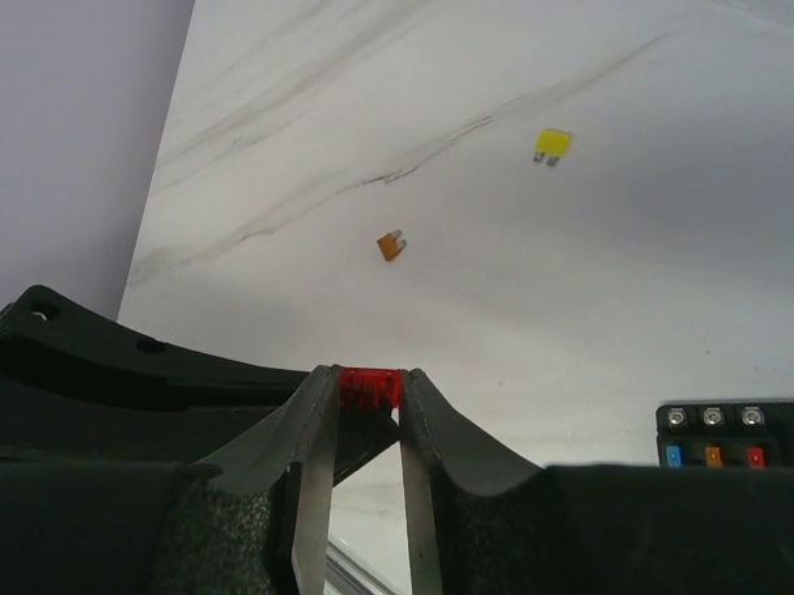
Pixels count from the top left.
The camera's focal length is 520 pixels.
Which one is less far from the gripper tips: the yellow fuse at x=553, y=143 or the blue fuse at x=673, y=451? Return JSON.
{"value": "blue fuse"}

